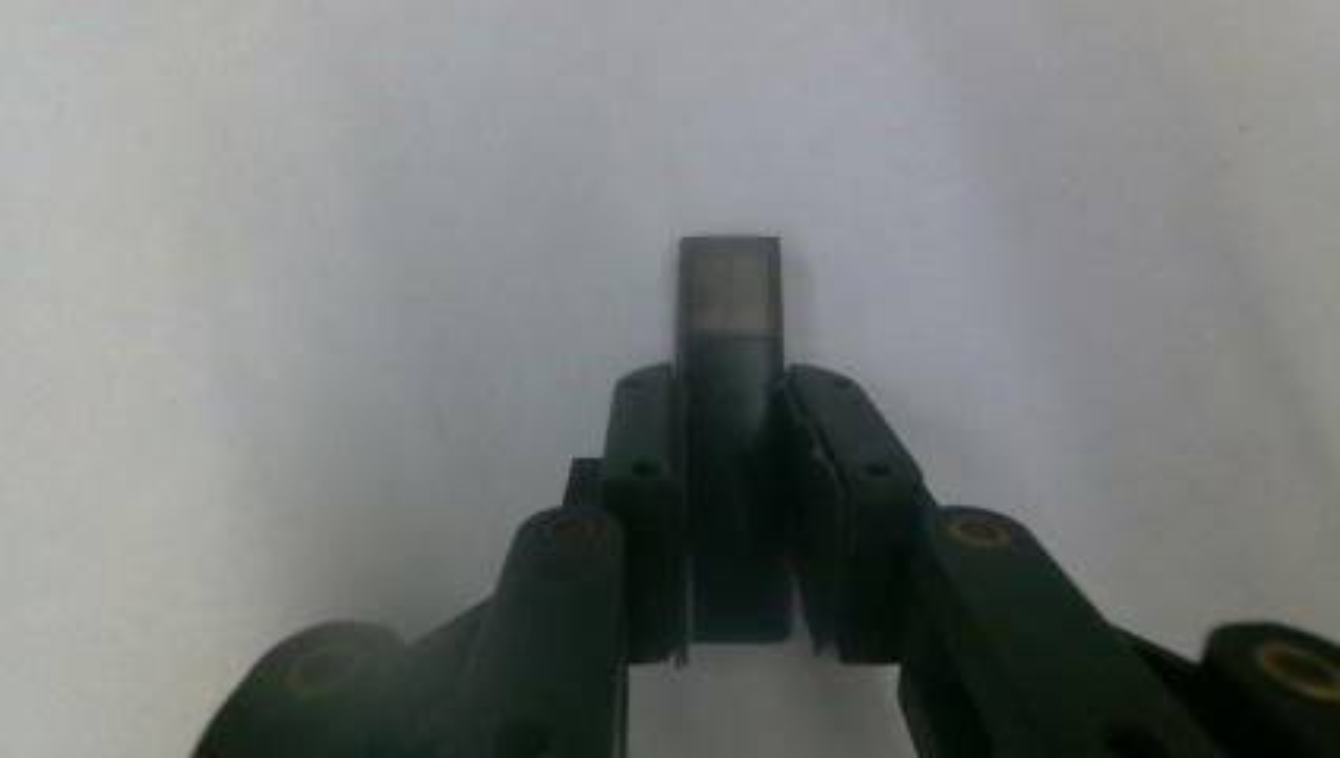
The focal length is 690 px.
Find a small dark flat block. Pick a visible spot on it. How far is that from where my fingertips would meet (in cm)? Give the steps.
Where the fingertips would meet: pixel (723, 418), depth ≈ 11.2 cm
Small dark flat block: pixel (728, 393), depth ≈ 8.8 cm
Forward = object depth - fingertip depth = 8.8 - 11.2 = -2.4 cm
Right of the fingertips ≈ -0.1 cm
Down from the fingertips ≈ -0.5 cm
Straight-line distance = √(forward² + right² + down²) = √((-2.4)² + (-0.1)² + (-0.5)²) = 2.5 cm
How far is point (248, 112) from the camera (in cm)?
12.2
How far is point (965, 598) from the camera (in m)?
0.057
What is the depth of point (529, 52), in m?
0.120
